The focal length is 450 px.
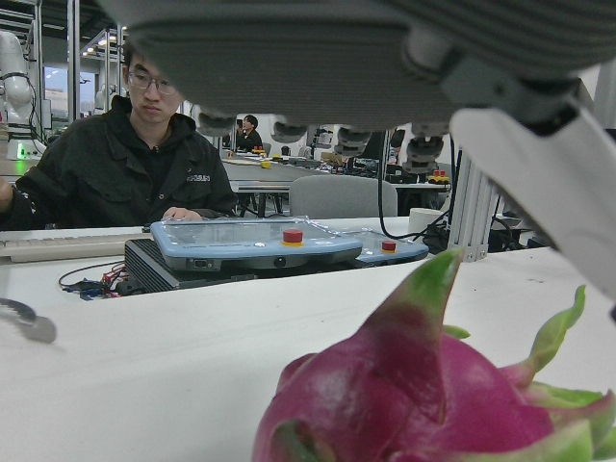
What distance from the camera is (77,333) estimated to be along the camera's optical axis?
14.29 inches

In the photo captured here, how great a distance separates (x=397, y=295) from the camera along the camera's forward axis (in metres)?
0.156

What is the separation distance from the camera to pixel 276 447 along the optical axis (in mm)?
135

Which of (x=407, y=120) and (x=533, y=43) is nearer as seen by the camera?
(x=533, y=43)

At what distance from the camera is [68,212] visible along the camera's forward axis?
3.878ft

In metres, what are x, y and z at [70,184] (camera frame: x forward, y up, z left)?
(1.173, 0.118, 0.630)

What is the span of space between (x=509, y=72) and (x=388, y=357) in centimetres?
9.5

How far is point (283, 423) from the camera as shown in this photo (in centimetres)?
13.5

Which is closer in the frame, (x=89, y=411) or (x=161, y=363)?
(x=89, y=411)

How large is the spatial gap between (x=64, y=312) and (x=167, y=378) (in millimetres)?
154

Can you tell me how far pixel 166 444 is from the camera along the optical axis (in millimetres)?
247

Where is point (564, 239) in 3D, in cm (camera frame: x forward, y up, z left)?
(8.8, -0.2, -5.1)

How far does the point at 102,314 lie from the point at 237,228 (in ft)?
1.154

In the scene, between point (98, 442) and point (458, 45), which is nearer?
point (458, 45)

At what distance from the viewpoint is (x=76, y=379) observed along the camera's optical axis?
0.300m

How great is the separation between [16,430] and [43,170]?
111.2cm

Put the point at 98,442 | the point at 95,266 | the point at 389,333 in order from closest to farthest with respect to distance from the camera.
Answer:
the point at 389,333 → the point at 98,442 → the point at 95,266

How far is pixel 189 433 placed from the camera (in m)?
0.257

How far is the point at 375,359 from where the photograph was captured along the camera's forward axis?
13.9 centimetres

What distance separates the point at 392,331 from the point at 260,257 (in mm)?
468

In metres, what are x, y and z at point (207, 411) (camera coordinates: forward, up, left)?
(0.279, -0.114, 0.064)

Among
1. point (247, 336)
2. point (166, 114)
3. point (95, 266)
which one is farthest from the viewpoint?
point (166, 114)

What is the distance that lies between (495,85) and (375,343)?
9.1cm
